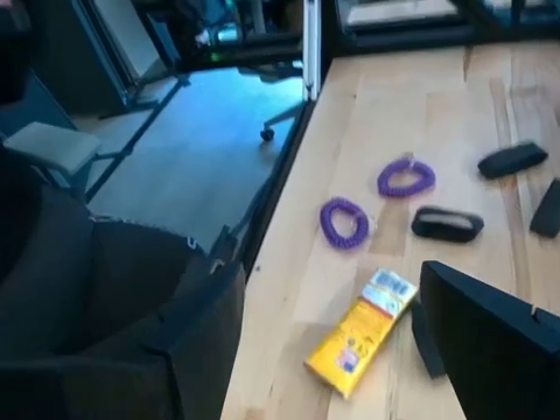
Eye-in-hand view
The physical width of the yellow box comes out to 33 millimeters.
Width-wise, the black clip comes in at 27 millimeters.
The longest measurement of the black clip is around 53 millimeters.
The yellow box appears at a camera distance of 267 millimeters.
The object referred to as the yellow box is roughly 96 millimeters long.
